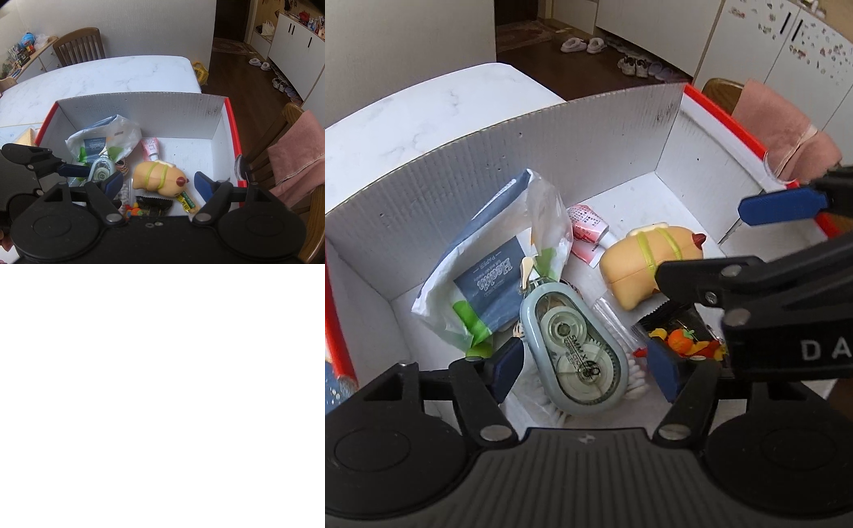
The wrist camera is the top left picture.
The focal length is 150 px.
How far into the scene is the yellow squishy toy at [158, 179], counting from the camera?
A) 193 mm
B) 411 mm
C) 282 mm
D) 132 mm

A

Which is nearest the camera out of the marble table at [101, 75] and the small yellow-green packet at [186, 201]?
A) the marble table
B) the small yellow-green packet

B

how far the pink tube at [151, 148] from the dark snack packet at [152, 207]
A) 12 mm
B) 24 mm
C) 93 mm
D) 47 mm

C

